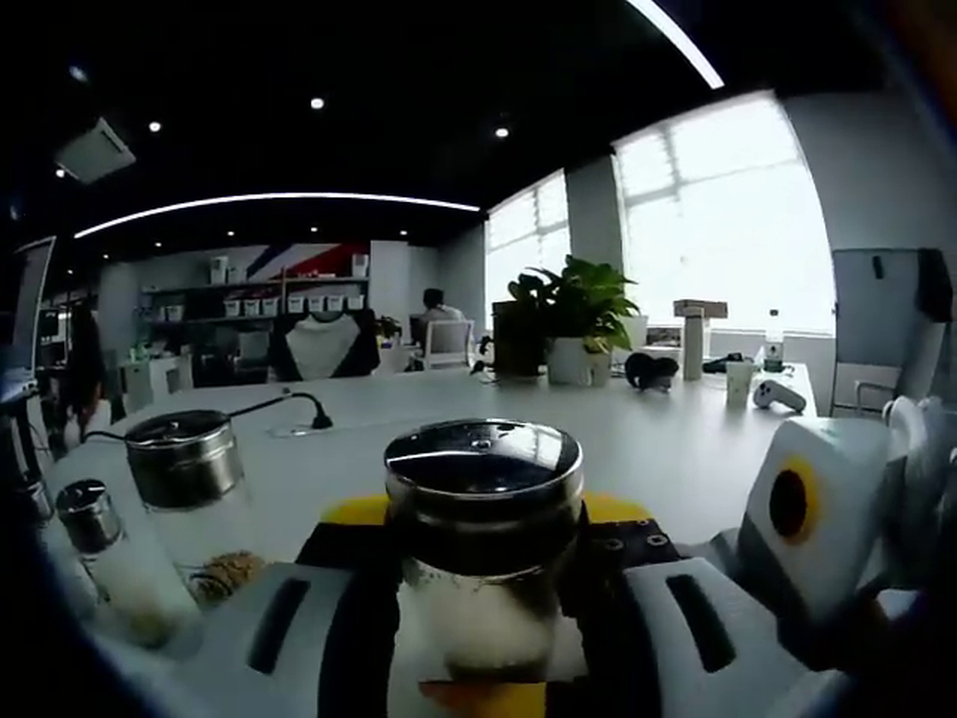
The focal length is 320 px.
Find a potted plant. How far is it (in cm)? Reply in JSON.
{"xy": [579, 305], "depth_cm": 81.7}
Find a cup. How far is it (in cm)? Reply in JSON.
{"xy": [739, 374], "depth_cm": 50.6}
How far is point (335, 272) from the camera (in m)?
4.627
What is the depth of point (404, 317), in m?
5.056
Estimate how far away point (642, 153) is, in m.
2.106
